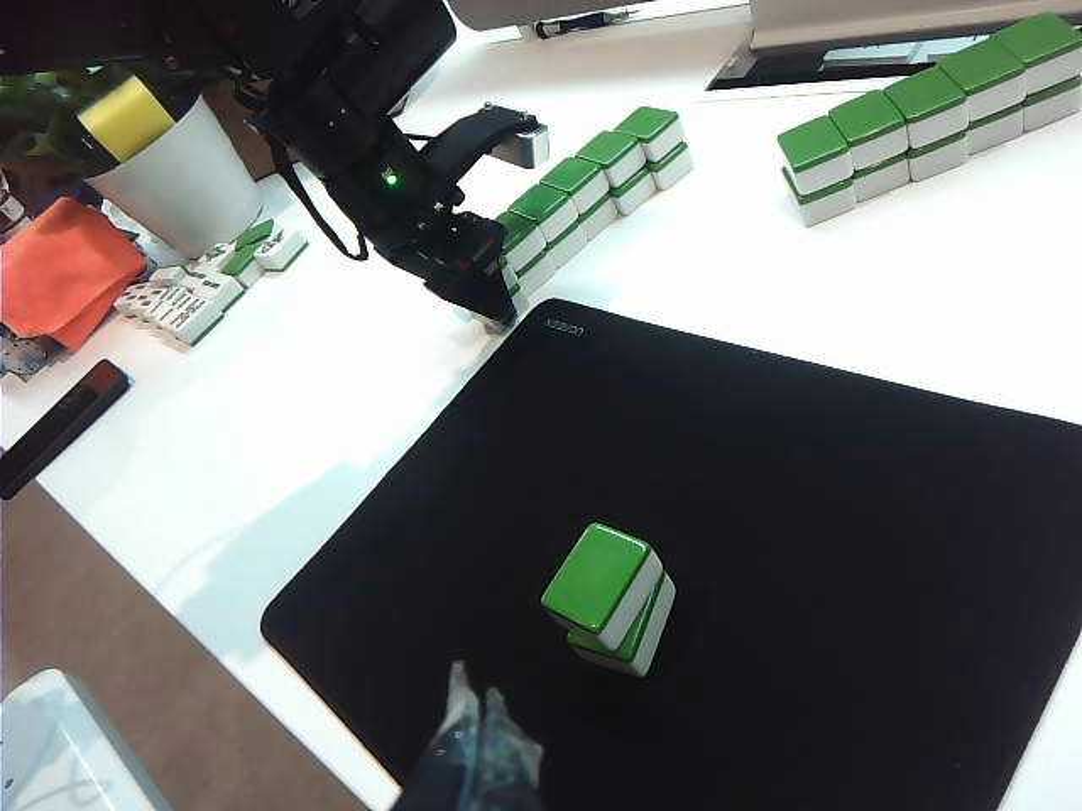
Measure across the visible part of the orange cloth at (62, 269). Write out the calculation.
Actual span ≈ 16.0 cm
Opposite edges: (13, 330), (104, 217)
Span in pixels = √((104 − 13)² + (330 − 217)²) = 145 px
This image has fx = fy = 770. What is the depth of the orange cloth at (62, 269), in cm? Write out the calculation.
Distance = focal length × actual span / span in pixels = 770 × 16.0 / 145 = 85.0 cm
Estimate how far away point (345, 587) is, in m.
0.45
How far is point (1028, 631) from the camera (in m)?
0.28
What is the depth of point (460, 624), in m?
0.39
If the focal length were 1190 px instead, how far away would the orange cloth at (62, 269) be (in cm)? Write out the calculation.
Distance = focal length × actual span / span in pixels = 1190 × 16.0 / 145 = 131.3 cm
